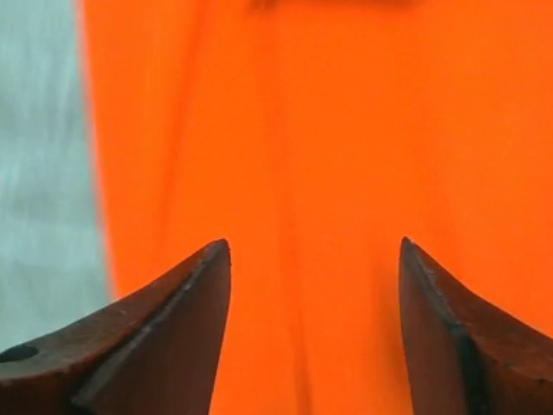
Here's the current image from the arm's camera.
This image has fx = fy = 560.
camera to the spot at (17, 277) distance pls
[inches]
Roughly 11.6 inches from the viewpoint.

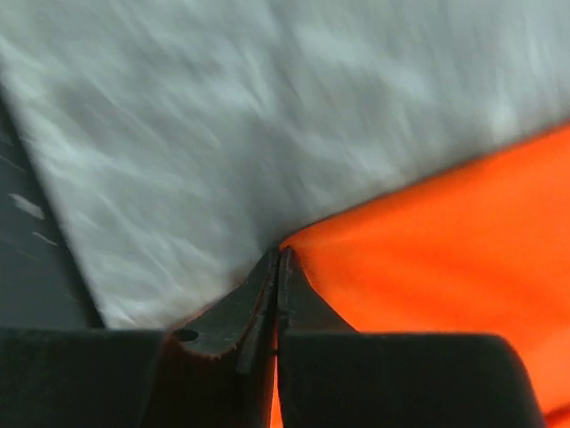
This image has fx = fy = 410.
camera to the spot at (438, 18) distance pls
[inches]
Roughly 4.2 inches from the viewpoint.

